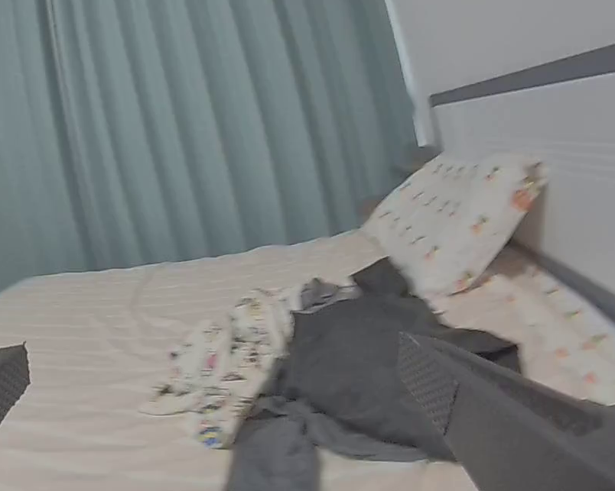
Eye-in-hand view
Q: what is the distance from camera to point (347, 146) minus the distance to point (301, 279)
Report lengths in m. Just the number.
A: 0.63
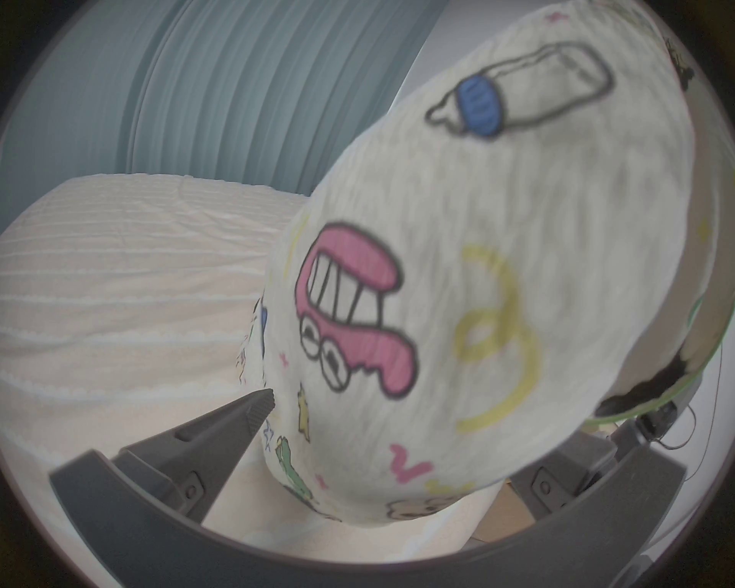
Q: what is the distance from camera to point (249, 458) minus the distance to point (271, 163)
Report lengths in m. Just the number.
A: -0.99
